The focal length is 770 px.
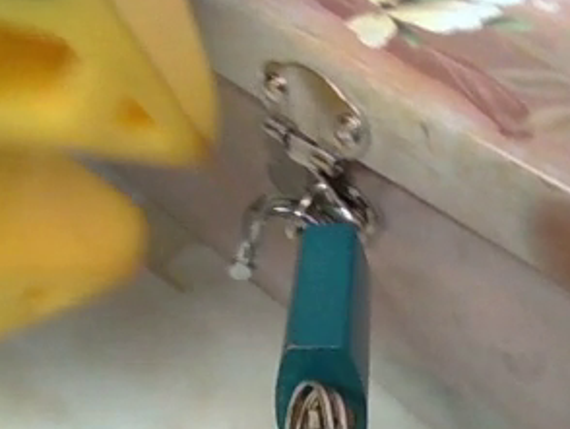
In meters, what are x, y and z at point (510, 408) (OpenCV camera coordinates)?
(0.039, 0.034, 0.131)

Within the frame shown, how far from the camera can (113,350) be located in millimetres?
179

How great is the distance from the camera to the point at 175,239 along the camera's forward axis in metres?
0.201

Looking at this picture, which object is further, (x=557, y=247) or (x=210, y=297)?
(x=210, y=297)

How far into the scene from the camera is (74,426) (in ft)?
0.546

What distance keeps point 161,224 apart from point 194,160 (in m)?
0.112

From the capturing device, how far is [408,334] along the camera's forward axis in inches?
5.67

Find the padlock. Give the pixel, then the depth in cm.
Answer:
[322, 313], 9.4 cm

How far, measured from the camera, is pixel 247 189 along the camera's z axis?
6.30 inches

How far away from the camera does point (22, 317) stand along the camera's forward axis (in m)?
0.110

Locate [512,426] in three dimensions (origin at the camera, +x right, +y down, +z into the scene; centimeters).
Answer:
(4.0, 3.7, 13.4)

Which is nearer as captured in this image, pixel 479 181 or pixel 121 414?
pixel 479 181

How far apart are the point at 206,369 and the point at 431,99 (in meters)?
0.095

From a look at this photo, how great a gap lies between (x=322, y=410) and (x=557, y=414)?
5.3cm

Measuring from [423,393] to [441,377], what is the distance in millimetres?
11

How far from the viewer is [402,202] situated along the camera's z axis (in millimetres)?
119

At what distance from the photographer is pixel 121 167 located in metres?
0.211

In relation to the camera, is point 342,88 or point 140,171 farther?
point 140,171
